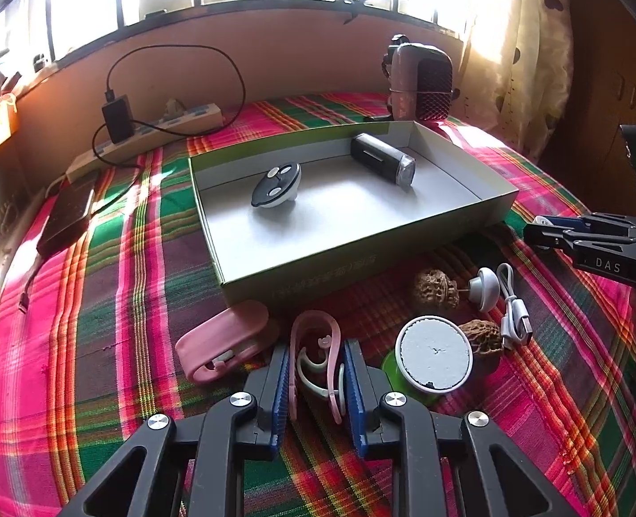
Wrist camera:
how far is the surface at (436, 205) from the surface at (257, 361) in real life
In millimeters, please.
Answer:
They're about 185 mm apart.
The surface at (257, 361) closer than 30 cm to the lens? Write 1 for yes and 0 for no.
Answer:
1
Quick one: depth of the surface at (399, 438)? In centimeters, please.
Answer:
6.0 cm or so.
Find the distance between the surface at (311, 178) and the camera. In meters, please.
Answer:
I'd estimate 0.232 m.
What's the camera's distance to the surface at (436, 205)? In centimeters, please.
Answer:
The depth is 21.4 cm.
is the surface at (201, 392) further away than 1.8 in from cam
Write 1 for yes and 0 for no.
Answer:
1
